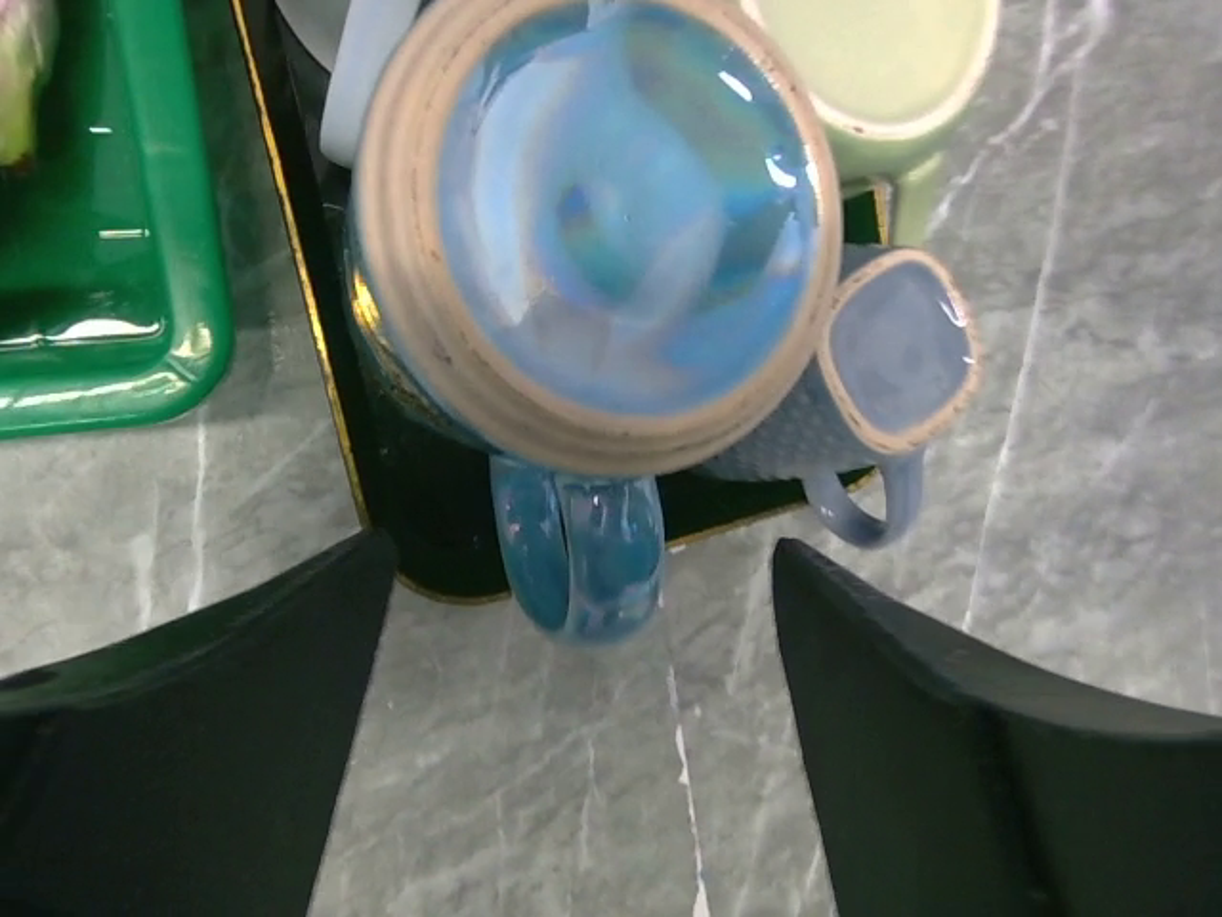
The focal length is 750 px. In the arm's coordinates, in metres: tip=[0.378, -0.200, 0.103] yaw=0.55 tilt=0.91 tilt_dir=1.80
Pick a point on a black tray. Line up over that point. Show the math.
Black tray: at (417, 482)
Where the gripper would land: (578, 552)
Error right in the image ~ -0.022 m
Error up in the image ~ 0.009 m
Image right, in the arm's axes = (cos(yaw), sin(yaw)) = (cos(0.55), sin(0.55)) = (0.853, 0.523)
Image up, in the arm's axes = (-sin(yaw), cos(yaw)) = (-0.523, 0.853)
Move = error right * image right + error up * image up = -0.022 * (0.853, 0.523) + 0.009 * (-0.523, 0.853) = (-0.023, -0.004) m
Goal = tip + move = (0.378, -0.200) + (-0.023, -0.004) = (0.355, -0.204) m
Distance to move = sqrt((-0.023)**2 + (-0.004)**2) = 0.023 m
Lined up to begin with (within 0.02 m)? 0.023 >= 0.02, so no
